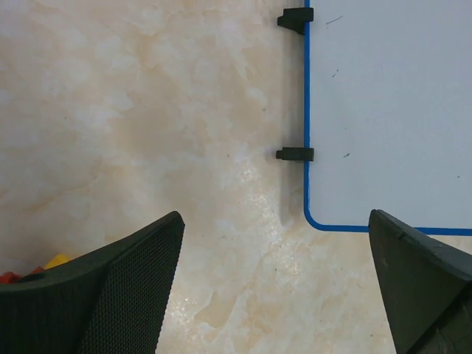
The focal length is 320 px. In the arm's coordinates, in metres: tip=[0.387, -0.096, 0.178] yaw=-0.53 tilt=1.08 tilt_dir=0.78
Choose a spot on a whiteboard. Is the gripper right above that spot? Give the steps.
Whiteboard: at (439, 112)
Spot straight below the gripper: (199, 222)
Error right in the picture ≈ 0.177 m
Error up in the picture ≈ 0.094 m
Picture right, in the arm's axes = (cos(yaw), sin(yaw)) = (cos(-0.53), sin(-0.53)) = (0.863, -0.506)
Picture up, in the arm's axes = (-sin(yaw), cos(yaw)) = (0.506, 0.863)
Move = error right · picture right + error up · picture up = 0.177 · (0.863, -0.506) + 0.094 · (0.506, 0.863) = (0.200, -0.008) m
New position = tip + move = (0.387, -0.096) + (0.200, -0.008) = (0.587, -0.104) m
Distance to move = √(0.200² + (-0.008)²) = 0.200 m
Lined up (within 0.02 m)? 0.200 ≥ 0.02, so no
